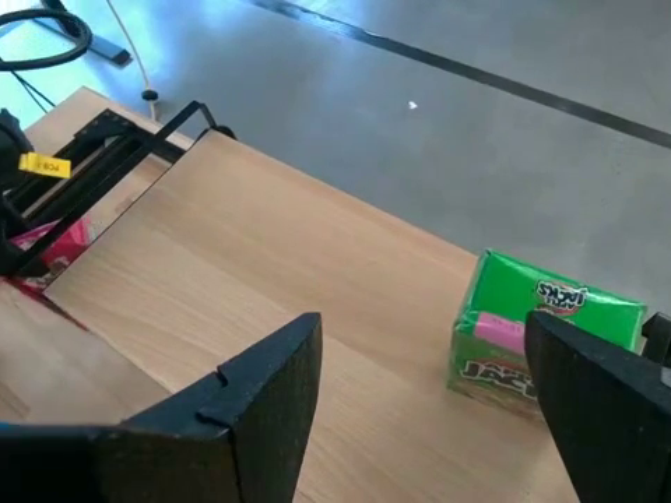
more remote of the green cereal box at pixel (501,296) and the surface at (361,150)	the surface at (361,150)
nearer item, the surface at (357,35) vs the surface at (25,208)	the surface at (25,208)
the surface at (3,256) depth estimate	0.405m
